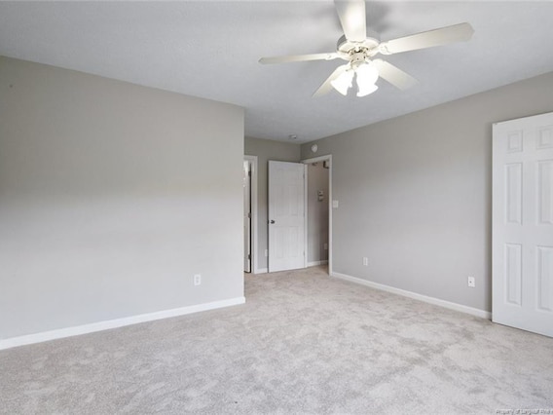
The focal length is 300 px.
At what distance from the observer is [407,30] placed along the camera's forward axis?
6.79 feet

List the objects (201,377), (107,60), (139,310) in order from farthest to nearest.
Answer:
1. (139,310)
2. (107,60)
3. (201,377)

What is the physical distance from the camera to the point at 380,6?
183cm

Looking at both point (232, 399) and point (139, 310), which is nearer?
point (232, 399)

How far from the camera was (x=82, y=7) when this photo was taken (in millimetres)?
1930

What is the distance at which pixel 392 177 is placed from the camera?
413 cm

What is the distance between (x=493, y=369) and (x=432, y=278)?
62.5 inches

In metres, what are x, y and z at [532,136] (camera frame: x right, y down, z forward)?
(2.39, -0.66, 2.74)

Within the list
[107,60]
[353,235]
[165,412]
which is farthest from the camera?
[353,235]

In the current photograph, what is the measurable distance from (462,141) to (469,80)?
0.72 m

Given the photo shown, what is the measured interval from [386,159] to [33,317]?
4264 millimetres

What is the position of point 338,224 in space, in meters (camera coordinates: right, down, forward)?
(1.04, 0.29, 5.05)

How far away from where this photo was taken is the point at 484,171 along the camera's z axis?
10.3ft

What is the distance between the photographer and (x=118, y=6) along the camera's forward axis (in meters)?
1.91

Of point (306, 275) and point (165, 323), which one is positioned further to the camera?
point (306, 275)

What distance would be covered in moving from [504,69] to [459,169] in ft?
3.62

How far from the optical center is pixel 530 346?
2.47m

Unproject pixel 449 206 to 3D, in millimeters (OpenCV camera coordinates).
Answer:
(2030, -17, 3476)

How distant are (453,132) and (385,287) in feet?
7.26

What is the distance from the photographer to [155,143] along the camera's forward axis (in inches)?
128

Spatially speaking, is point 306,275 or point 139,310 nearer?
point 139,310

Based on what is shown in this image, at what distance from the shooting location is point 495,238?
300 centimetres

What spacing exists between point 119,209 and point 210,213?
37.1 inches
